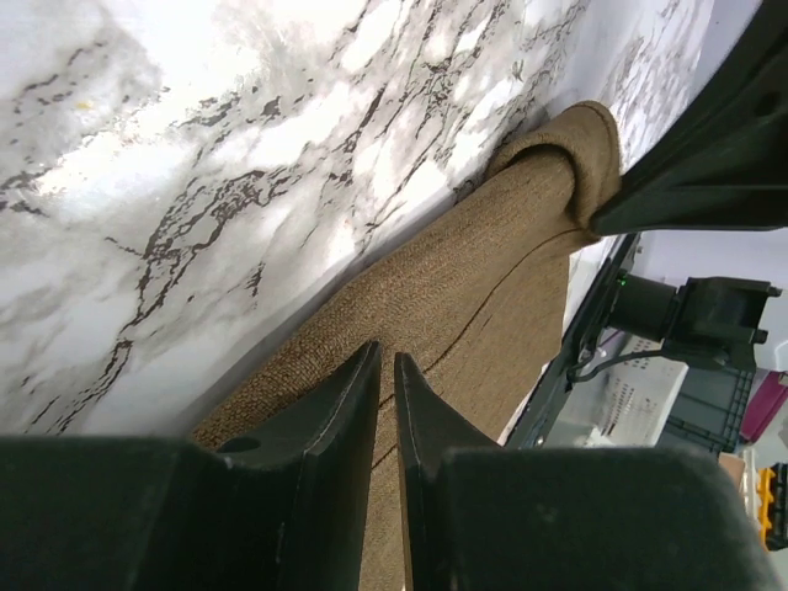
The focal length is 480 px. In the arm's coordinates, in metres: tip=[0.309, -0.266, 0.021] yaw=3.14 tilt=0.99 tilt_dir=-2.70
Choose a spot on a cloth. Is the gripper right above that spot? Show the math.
Cloth: pixel (469, 298)
Going straight down, the gripper lands at: (376, 362)
Error right in the image ≈ 0.056 m
Error up in the image ≈ -0.002 m
Image right, in the arm's axes = (cos(yaw), sin(yaw)) = (cos(3.14), sin(3.14)) = (-1.000, 0.002)
Image up, in the arm's axes = (-sin(yaw), cos(yaw)) = (-0.002, -1.000)
Move = error right × image right + error up × image up = 0.056 × (-1.000, 0.002) + (-0.002) × (-0.002, -1.000) = (-0.056, 0.002) m
New position = tip + move = (0.309, -0.266) + (-0.056, 0.002) = (0.253, -0.264) m
Length of the move = √((-0.056)² + 0.002²) = 0.056 m
Lined up (within 0.02 m)? 0.056 ≥ 0.02, so no
